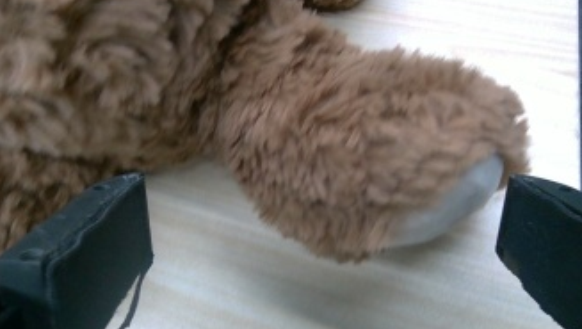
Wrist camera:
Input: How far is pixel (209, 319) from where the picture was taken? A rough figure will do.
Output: Approximately 5 inches.
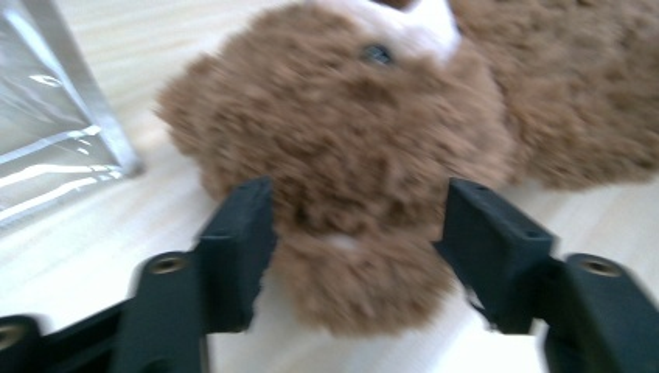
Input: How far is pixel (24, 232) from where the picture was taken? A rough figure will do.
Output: Approximately 7 inches.
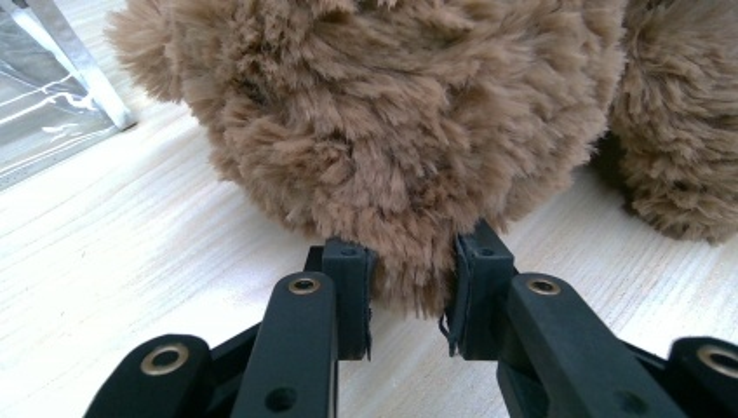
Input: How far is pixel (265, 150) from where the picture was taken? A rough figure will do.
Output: Approximately 3 inches.
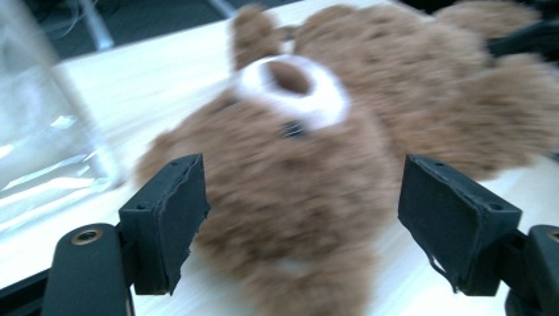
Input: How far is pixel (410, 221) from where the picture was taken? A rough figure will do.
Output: Approximately 4 inches.
